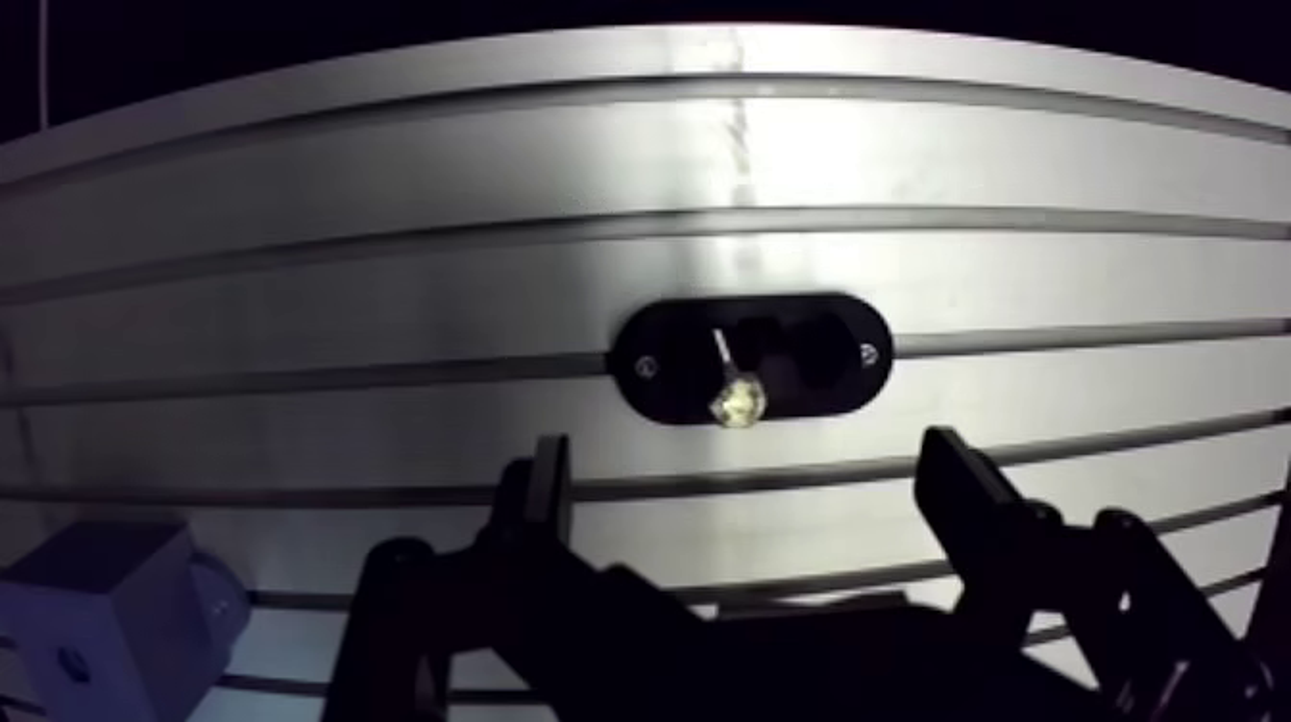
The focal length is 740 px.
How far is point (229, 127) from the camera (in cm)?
25.1
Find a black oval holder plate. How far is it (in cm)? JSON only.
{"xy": [817, 375], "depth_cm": 25.8}
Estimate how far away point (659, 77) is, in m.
0.25
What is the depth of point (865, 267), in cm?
26.4
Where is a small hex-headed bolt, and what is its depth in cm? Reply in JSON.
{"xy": [736, 400], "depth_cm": 22.0}
